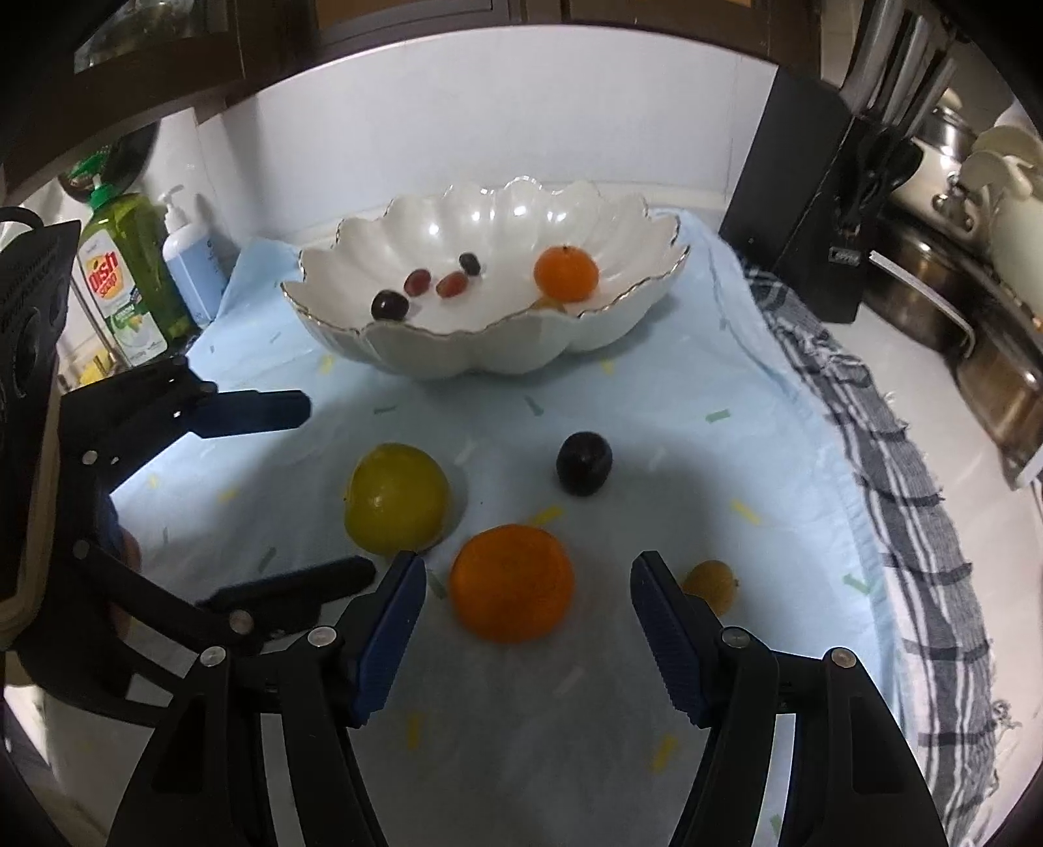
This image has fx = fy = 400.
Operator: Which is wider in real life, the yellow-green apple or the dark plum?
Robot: the yellow-green apple
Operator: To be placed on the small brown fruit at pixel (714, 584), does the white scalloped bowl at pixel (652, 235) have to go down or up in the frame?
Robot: down
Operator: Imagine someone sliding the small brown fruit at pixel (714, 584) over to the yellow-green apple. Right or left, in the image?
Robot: left
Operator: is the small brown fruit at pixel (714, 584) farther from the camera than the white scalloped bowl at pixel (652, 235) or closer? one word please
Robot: closer
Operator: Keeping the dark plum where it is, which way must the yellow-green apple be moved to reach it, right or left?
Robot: right
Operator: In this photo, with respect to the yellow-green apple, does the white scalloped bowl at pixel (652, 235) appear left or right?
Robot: right
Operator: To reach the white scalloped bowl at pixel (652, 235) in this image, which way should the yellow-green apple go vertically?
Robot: up
